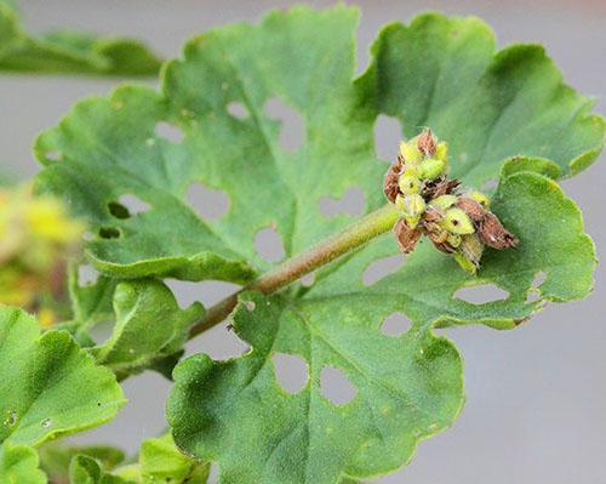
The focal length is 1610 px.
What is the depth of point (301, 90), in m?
0.27
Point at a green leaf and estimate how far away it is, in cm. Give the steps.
Location: (144, 326)
Edge pixels: (108, 366), (173, 296)
Size in the image = √((173 − 108)² + (366 − 296)²) = 96 px
Actual size ≈ 1.4 cm
Depth = focal length × actual size ÷ size in the image = 1610 × 1.4 ÷ 96 = 23.5 cm
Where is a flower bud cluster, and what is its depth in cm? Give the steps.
Location: (440, 205)
Edge pixels: (398, 157), (481, 255)
Size in the image = √((481 − 398)² + (255 − 157)²) = 128 px
Actual size ≈ 1.8 cm
Depth = focal length × actual size ÷ size in the image = 1610 × 1.8 ÷ 128 = 22.6 cm
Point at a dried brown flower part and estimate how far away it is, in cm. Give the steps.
Location: (487, 225)
Edge pixels: (459, 198), (514, 246)
Size in the image = √((514 − 459)² + (246 − 198)²) = 73 px
Actual size ≈ 1.0 cm
Depth = focal length × actual size ÷ size in the image = 1610 × 1.0 ÷ 73 = 22.1 cm
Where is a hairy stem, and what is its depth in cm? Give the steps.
Location: (306, 263)
Edge pixels: (189, 331), (395, 210)
Size in the image = √((395 − 189)² + (331 − 210)²) = 239 px
Actual size ≈ 3.5 cm
Depth = focal length × actual size ÷ size in the image = 1610 × 3.5 ÷ 239 = 23.6 cm
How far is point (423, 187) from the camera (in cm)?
21.8
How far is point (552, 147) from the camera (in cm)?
25.2
